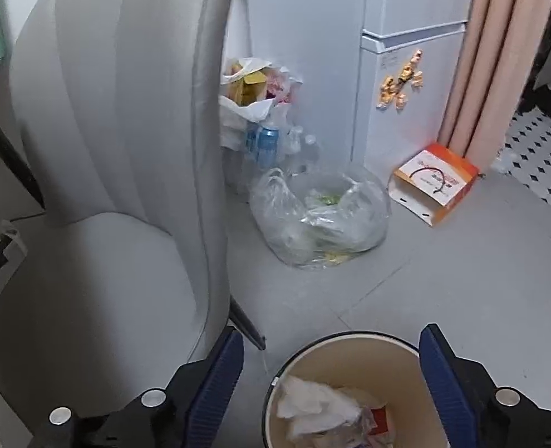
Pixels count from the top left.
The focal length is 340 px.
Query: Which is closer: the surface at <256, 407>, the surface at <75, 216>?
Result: The surface at <75, 216>
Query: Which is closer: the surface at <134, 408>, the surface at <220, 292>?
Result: The surface at <134, 408>
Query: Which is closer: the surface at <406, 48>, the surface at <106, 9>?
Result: The surface at <106, 9>
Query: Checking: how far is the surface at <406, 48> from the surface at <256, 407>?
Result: 959 millimeters
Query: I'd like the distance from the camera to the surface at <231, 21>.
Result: 988 millimeters
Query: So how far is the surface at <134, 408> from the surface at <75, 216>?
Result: 614 millimeters
